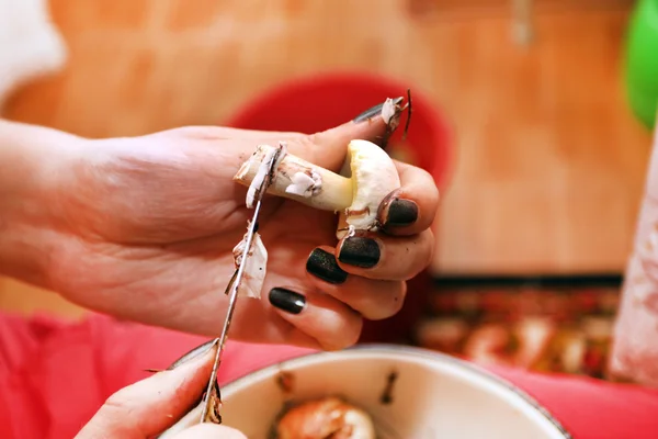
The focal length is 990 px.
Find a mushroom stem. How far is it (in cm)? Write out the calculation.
Pixel: (299, 181)
Edges: (242, 164), (352, 198)
Size in the image = sqrt((352 - 242)^2 + (198 - 164)^2) = 115 px
Physical size ≈ 5.2 cm
Distance = focal length * physical size / size in the image = 990 * 5.2 / 115 = 44.8 cm
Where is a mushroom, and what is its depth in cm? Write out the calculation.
Pixel: (330, 186)
Edges: (238, 170), (396, 188)
Size in the image = sqrt((396 - 238)^2 + (188 - 170)^2) = 159 px
Physical size ≈ 7.2 cm
Distance = focal length * physical size / size in the image = 990 * 7.2 / 159 = 44.8 cm
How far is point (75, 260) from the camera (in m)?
0.606
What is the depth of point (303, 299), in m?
0.520
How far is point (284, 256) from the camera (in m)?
0.517
